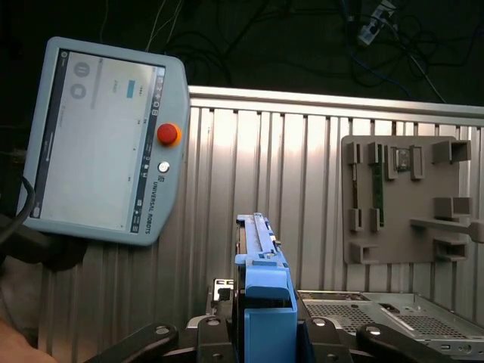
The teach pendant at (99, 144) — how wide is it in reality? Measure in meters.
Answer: 0.227 meters
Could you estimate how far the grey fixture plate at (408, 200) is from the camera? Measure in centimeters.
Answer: 50.8 centimeters
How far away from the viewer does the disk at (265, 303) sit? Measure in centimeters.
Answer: 11.6 centimeters
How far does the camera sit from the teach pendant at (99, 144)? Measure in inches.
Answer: 17.9 inches
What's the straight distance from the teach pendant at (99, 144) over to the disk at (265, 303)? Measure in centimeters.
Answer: 42.2 centimeters
